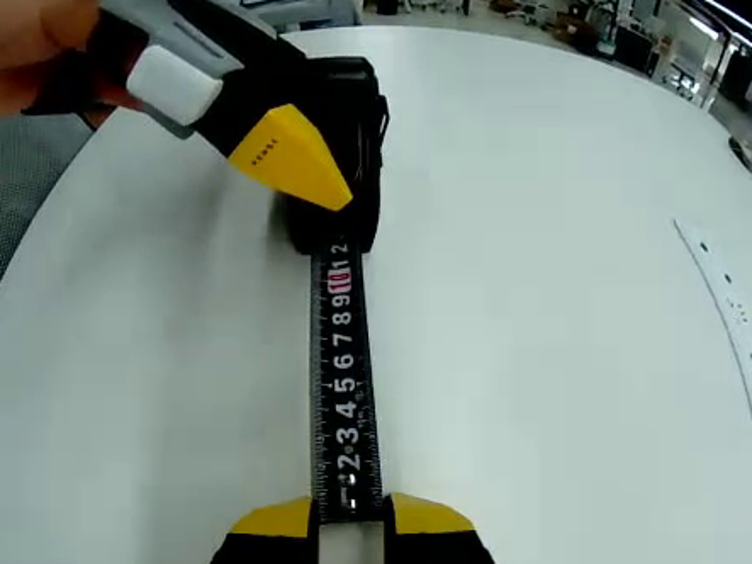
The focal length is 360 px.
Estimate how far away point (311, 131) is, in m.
0.116
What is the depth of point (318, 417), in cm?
12.6
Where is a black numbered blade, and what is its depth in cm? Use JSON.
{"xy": [345, 486], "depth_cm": 11.4}
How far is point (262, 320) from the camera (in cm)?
16.7
